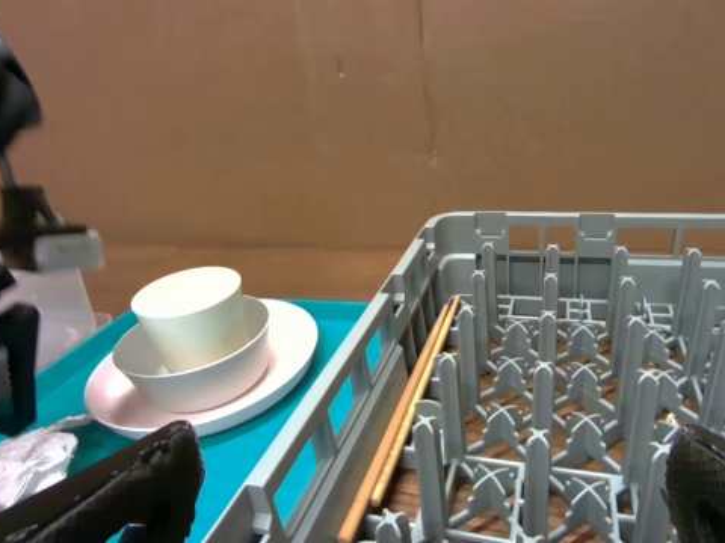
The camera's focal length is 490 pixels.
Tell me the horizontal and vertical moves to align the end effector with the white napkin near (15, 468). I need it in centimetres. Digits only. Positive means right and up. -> (-27.2, -17.8)
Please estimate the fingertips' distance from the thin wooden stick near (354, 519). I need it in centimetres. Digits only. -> 19.4
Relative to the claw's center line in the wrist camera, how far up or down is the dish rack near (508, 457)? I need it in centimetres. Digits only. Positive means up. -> -17.0
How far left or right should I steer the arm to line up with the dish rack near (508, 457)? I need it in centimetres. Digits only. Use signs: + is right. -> +4.8
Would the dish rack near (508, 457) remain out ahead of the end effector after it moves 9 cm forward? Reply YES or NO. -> YES
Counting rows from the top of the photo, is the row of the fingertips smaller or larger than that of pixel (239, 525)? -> smaller
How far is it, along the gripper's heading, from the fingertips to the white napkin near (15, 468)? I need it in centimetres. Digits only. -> 16.0
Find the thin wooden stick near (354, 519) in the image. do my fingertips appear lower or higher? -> higher
